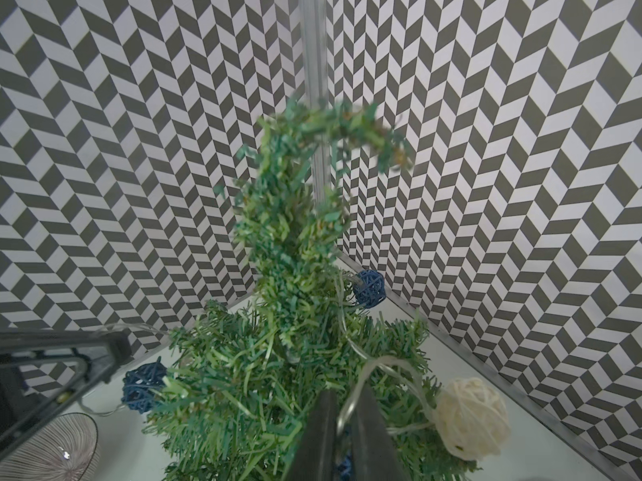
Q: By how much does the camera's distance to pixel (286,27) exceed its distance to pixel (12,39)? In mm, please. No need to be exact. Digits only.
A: 177
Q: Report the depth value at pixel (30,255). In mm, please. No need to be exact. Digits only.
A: 354
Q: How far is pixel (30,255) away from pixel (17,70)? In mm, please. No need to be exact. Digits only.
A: 216
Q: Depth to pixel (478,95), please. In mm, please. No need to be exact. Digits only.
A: 335
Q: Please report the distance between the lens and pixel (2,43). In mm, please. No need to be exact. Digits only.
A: 267
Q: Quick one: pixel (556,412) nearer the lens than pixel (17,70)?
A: nope
